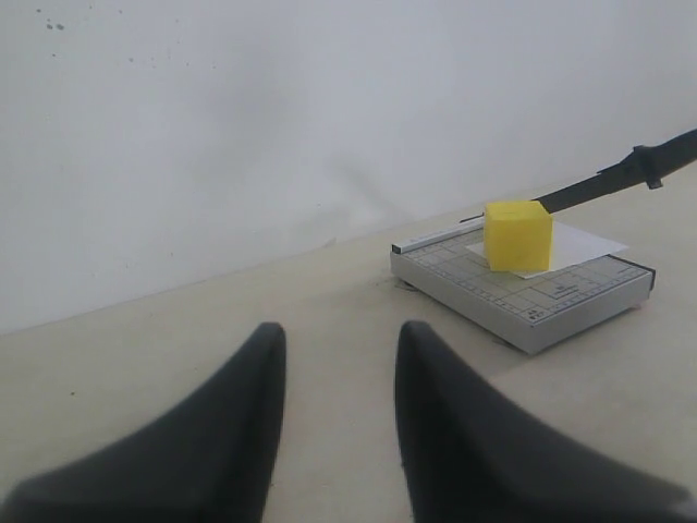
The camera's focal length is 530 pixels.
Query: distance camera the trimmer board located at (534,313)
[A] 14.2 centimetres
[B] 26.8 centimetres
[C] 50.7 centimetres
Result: [C]
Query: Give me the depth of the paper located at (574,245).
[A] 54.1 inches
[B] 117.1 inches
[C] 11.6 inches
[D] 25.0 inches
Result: [D]
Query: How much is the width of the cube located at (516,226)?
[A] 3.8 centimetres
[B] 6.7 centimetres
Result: [B]
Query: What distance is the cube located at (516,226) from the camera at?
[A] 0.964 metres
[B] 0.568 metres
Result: [B]
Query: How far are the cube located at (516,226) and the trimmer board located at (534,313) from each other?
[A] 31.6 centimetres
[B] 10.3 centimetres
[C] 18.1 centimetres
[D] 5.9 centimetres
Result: [B]
